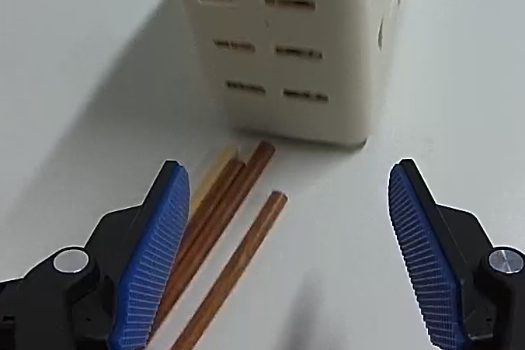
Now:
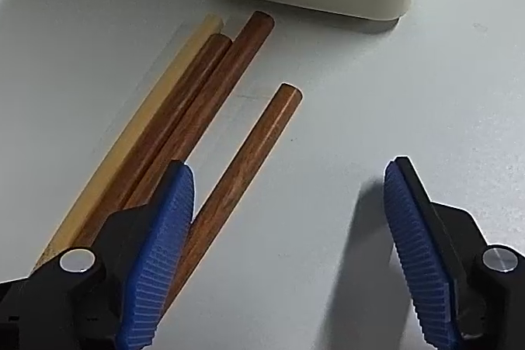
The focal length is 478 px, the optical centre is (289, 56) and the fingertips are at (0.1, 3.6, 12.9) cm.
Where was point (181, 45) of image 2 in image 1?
[208, 167]
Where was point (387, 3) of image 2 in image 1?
[354, 127]
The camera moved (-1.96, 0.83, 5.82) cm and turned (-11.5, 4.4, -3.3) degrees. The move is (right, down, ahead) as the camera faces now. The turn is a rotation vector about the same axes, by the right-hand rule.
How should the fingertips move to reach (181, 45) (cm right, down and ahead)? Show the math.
In image 1: (208, 167)
Lens distortion: too large to triangulate
Estimated depth ≈ 16.2 cm
Right of the camera = (x - centre x) * depth / focal length = (181 - 289) * 16.2 / 478 = -3.7 cm
Down from the camera = (y - centre y) * depth / focal length = (45 - 56) * 16.2 / 478 = -0.4 cm
From the fingertips = (right, down, depth) - fingertips = (-3.7, -0.4, 16.2) - (0.1, 3.6, 12.9) = (-3.8, -4.0, 3.3) cm
Would closing now pinch that exact spot? no
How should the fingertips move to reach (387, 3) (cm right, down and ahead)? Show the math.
In image 1: (354, 127)
Lens distortion: small
Corrected for the turn = (354, 127) rotated by (11.5, -4.4, 3.3) degrees = (315, 33)
Parallax in x = 315 - 387 = -72 px
Pixels from centre = 315 - 289 = 26 px
Depth = (focal length * move right - pixels from centre * move ahead) / parallax = (478 * (-1.96) - 26 * 5.82) / (-72) = (-936.88 - 151.32) / (-72) = -1088.2 / (-72) = 15.1 cm
Right of the camera = (x - centre x) * depth / focal length = (387 - 289) * 15.1 / 478 = 3.1 cm
Down from the camera = (y - centre y) * depth / focal length = (3 - 56) * 15.1 / 478 = -1.7 cm
From the fingertips = (right, down, depth) - fingertips = (3.1, -1.7, 15.1) - (0.1, 3.6, 12.9) = (3.0, -5.3, 2.2) cm
Would closing now pinch that exact spot? no
